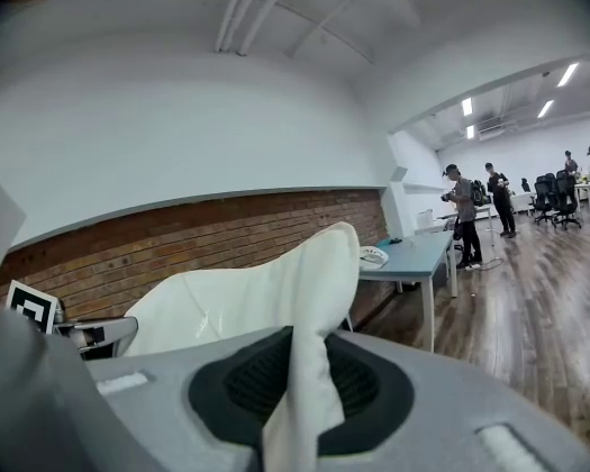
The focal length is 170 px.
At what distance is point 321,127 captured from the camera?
4.690 ft

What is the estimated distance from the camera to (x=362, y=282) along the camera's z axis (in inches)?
64.68

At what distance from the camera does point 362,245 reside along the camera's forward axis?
1.72 m

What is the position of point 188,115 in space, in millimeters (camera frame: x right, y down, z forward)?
(-640, -727, 815)

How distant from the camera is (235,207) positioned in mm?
1051

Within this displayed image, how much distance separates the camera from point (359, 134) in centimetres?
179.9

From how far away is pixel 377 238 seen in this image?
1916mm

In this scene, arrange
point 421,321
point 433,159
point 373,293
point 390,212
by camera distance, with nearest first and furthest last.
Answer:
1. point 421,321
2. point 373,293
3. point 390,212
4. point 433,159

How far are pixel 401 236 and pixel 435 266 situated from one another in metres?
1.32

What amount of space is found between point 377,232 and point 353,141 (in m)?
1.09

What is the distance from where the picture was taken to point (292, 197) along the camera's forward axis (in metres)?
1.31

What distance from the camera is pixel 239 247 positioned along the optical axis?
103.2 centimetres

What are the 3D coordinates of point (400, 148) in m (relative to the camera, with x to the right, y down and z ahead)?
(1.454, -1.232, 2.002)

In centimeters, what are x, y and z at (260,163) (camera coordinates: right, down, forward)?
(-22.3, -46.2, 103.6)

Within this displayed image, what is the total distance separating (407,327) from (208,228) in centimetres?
186.2

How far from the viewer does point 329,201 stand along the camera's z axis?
1530 mm

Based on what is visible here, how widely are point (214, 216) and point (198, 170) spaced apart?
0.28m

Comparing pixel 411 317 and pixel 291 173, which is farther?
pixel 411 317

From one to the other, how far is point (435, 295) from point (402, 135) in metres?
3.05

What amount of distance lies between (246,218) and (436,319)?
190.2 centimetres

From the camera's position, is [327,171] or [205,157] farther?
[327,171]

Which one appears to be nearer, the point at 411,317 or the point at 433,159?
the point at 411,317

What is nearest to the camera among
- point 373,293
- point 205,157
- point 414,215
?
point 205,157
